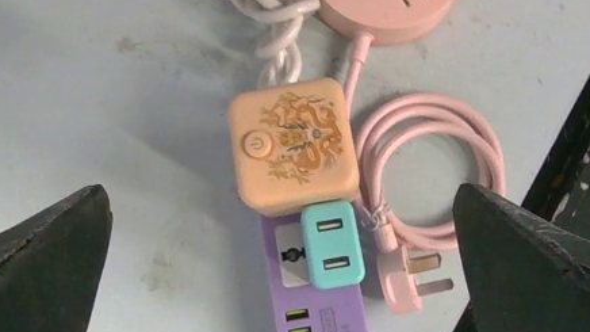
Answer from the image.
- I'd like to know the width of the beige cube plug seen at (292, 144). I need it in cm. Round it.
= 6
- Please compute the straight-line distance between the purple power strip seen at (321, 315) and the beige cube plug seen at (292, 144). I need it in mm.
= 103
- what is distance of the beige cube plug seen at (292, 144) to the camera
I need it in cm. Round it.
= 27
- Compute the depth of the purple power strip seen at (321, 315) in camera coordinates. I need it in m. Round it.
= 0.31
